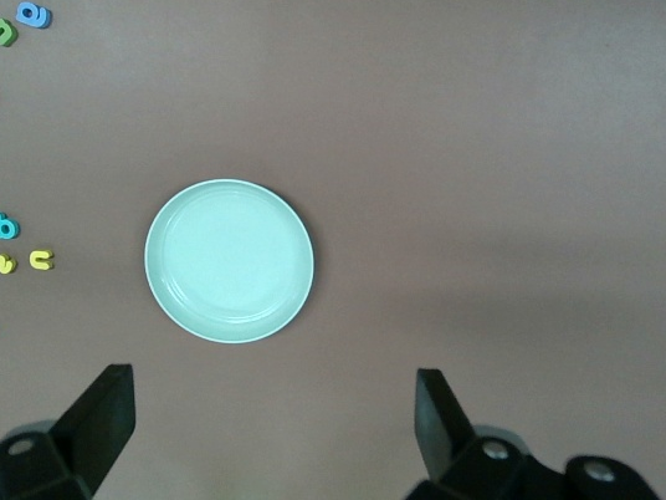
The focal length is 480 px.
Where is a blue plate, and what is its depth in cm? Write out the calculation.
Position in the image: (229, 254)
Endpoints: (145, 261), (312, 261)
Size in the image = 312 - 145 = 167 px
Physical size: about 19.7 cm
Distance from the camera = focal length * physical size / size in the image = 480 * 19.7 / 167 = 56.6 cm
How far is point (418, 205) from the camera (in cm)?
56.6
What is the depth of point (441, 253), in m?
0.575
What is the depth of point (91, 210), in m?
0.583
